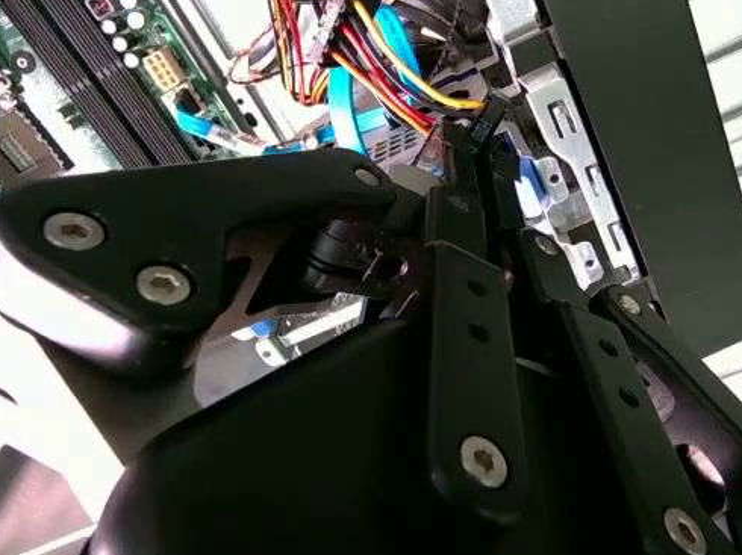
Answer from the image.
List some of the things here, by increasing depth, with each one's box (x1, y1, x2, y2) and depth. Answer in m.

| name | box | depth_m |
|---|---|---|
| blue flat cable | [329, 68, 366, 154] | 0.181 |
| blue flat cable | [376, 6, 421, 91] | 0.219 |
| blue flat cable | [176, 109, 214, 138] | 0.289 |

